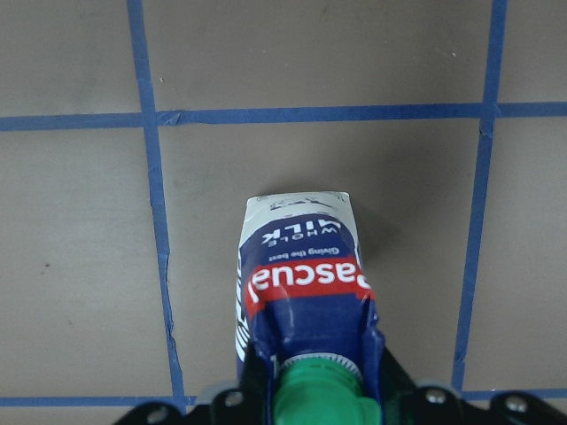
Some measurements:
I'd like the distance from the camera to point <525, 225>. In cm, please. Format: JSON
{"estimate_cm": 30.9}
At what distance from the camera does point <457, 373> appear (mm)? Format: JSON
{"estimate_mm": 347}
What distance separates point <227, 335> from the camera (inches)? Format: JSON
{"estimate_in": 13.3}
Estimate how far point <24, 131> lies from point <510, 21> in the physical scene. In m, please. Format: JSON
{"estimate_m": 0.341}
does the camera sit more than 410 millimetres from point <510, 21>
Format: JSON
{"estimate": false}
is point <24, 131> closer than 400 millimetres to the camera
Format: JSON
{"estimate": true}
